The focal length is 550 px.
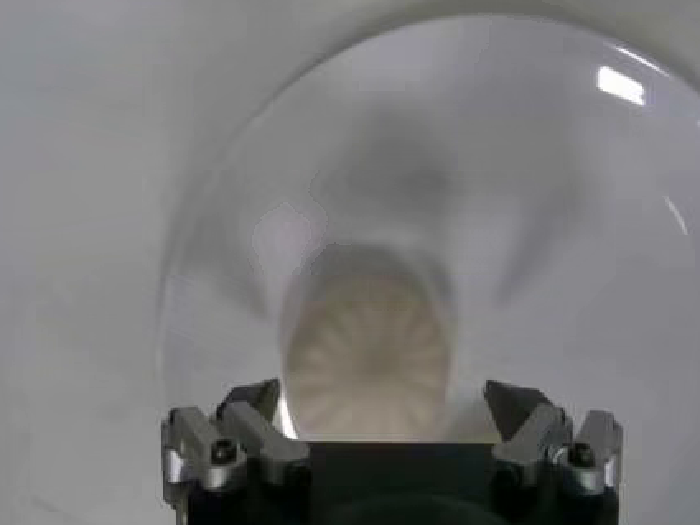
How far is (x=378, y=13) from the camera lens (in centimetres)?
27.3

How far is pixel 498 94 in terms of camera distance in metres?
0.263

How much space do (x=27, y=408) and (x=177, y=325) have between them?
3.58 inches

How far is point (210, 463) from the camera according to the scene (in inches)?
5.64

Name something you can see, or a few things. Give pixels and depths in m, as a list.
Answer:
- pleated baozi (368, 356): 0.227 m
- plate (682, 288): 0.281 m

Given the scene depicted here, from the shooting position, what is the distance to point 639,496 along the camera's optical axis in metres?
0.284

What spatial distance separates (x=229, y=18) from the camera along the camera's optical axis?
267 mm

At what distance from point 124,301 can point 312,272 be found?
92 mm

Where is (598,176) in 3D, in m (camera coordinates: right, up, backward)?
(0.126, 0.043, -0.275)

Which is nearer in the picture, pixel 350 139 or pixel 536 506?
pixel 536 506

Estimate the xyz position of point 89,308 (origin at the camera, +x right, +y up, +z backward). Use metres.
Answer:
(-0.126, -0.022, -0.264)

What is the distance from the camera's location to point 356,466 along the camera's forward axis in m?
0.156

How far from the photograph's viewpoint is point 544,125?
268 mm

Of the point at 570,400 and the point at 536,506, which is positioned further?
the point at 570,400

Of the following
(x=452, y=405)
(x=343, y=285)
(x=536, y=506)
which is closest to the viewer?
(x=536, y=506)

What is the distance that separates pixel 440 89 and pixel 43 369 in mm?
233

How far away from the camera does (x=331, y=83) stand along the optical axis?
0.812 ft

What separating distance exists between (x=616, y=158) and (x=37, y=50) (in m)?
0.288
